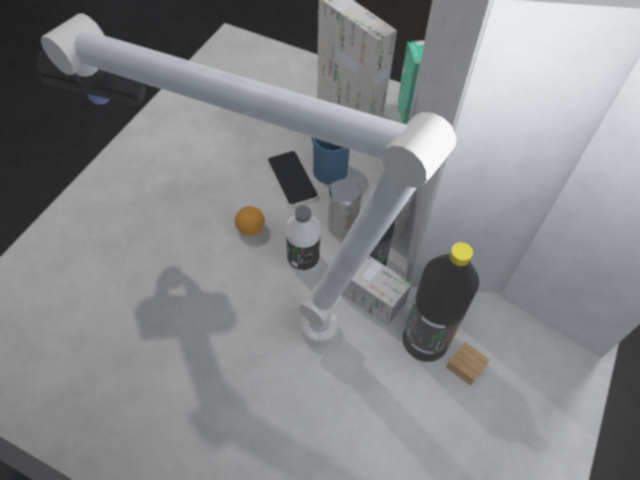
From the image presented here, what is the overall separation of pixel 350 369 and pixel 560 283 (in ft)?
1.316

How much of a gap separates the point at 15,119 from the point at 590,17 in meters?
2.172

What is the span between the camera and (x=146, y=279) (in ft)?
3.796

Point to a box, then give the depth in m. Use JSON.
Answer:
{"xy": [378, 290], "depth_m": 1.063}

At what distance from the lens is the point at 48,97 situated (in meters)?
2.295

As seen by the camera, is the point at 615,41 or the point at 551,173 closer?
the point at 615,41

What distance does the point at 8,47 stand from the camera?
8.066 feet

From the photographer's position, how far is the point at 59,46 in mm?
705

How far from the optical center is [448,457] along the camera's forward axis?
977 mm

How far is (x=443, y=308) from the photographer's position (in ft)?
2.939

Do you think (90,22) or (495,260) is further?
(495,260)

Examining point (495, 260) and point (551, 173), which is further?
point (495, 260)

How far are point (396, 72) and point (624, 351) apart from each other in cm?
137.3

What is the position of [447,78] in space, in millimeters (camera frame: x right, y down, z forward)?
(192, -243, 871)

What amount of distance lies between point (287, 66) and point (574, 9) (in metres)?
0.982

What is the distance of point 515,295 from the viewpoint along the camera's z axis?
111.4 centimetres

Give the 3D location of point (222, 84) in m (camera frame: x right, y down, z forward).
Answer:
(-0.109, -0.174, 0.646)

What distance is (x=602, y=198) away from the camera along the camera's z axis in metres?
0.833
